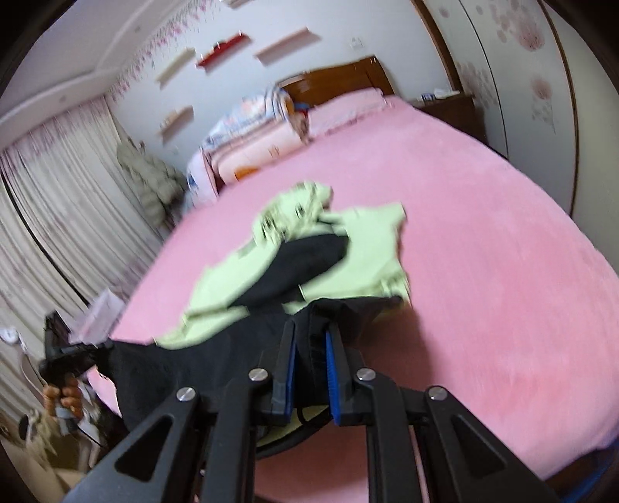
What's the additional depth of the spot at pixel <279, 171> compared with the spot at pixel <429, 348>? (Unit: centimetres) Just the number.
90.0
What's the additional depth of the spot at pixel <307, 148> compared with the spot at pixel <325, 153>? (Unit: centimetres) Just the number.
22.5
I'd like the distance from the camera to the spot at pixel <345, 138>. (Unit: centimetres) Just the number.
108.4
